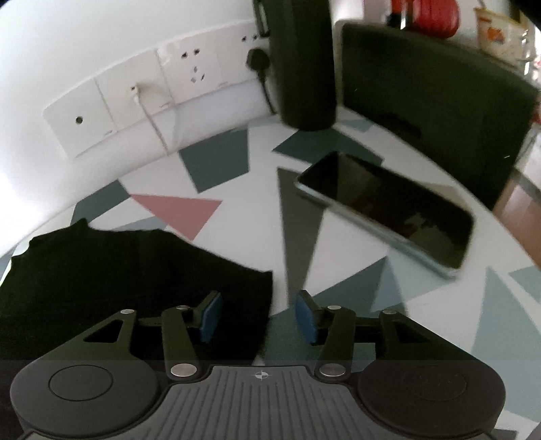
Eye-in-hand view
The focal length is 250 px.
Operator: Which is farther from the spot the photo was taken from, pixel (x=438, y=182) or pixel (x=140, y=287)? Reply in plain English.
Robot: Pixel (x=438, y=182) is further away.
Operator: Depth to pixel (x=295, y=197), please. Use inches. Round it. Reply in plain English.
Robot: 9 inches or so.
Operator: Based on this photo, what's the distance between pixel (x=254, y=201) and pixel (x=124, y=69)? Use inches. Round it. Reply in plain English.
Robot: Approximately 10 inches.
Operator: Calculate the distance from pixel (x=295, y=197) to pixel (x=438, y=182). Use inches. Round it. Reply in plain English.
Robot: Somewhere around 6 inches.
